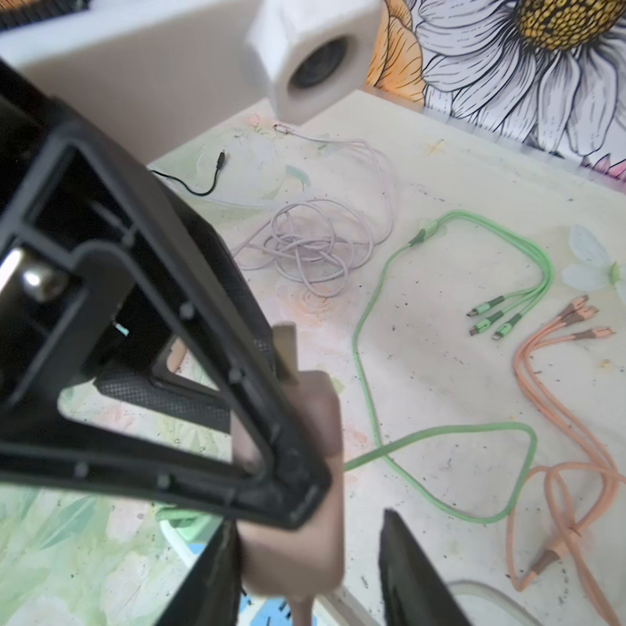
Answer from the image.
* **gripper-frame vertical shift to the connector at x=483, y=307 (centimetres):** down 5.2
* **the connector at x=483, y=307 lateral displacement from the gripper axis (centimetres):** right 16.8
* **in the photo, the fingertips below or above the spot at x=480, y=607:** above
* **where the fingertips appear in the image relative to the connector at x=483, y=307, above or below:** below
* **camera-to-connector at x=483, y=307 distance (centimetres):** 34.9
